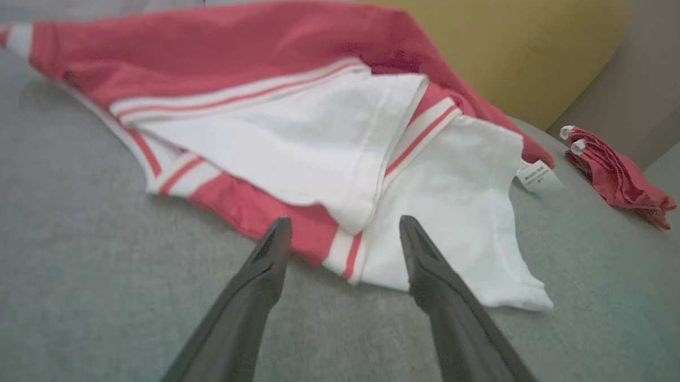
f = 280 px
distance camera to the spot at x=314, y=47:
186 mm
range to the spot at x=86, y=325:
76 mm
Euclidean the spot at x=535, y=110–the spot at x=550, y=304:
726 mm
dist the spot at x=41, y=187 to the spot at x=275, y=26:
150 mm
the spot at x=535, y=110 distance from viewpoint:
698 mm
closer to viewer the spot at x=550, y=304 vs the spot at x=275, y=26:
the spot at x=550, y=304
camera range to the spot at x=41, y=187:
98 mm
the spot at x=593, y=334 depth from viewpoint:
153 mm
